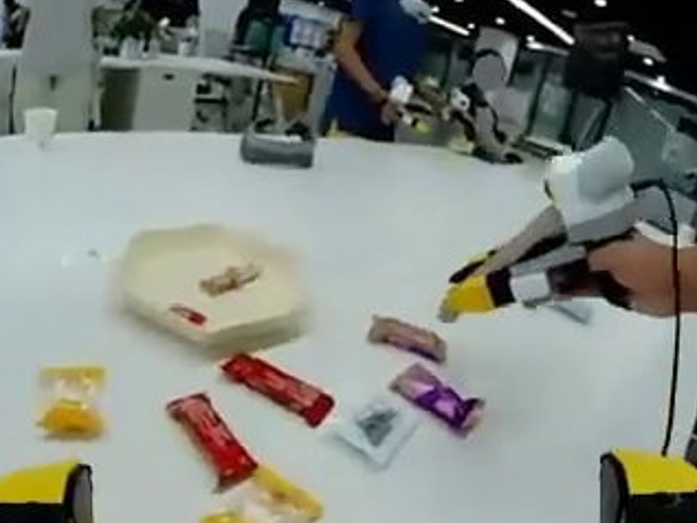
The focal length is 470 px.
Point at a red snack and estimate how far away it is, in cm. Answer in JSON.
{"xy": [308, 401], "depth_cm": 36.1}
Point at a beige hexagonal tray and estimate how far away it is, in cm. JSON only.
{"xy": [166, 262], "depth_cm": 51.2}
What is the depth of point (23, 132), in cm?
190.7
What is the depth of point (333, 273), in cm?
60.1
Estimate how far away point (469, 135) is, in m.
1.748
